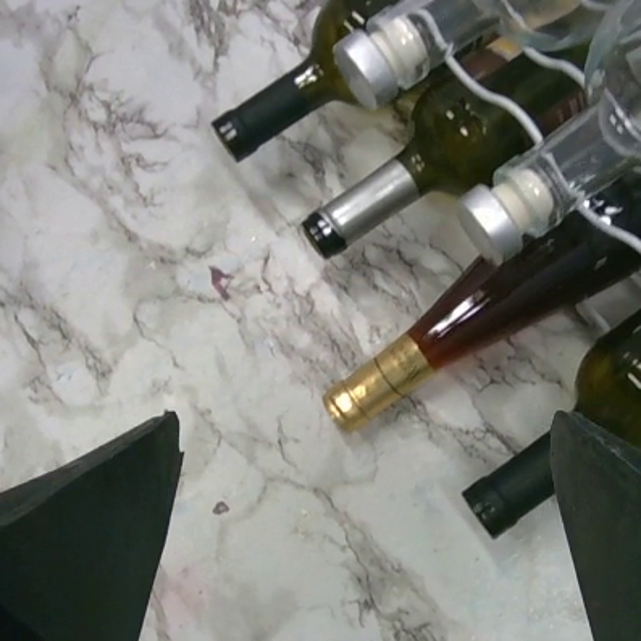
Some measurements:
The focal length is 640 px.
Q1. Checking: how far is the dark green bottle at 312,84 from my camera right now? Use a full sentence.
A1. Seen from the camera, the dark green bottle at 312,84 lies at a depth of 39.1 cm.

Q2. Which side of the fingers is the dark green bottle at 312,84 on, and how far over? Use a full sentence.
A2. The horizontal offset in the image from the tool tip to the dark green bottle at 312,84 is 3.9 cm to the left.

